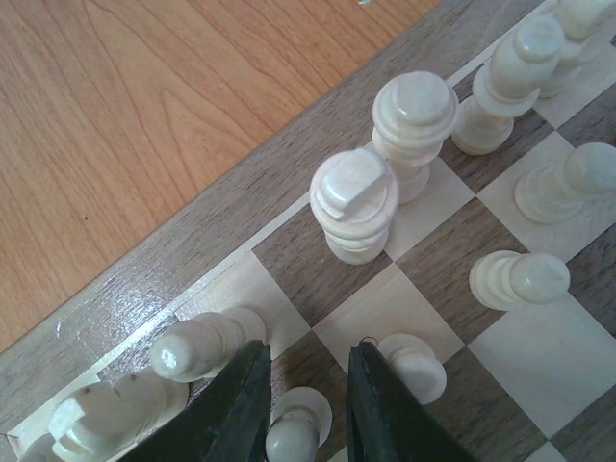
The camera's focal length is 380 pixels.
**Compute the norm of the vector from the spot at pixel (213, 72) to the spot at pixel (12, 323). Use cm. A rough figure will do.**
13

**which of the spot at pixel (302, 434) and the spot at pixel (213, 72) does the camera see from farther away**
spot at pixel (213, 72)

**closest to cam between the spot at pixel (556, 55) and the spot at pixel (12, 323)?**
spot at pixel (556, 55)

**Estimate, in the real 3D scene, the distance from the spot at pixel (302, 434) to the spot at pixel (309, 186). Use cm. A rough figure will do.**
7

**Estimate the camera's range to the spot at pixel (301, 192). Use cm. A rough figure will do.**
12

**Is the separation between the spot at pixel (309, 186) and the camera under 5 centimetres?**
nope

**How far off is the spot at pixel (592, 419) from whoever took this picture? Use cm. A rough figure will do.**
10

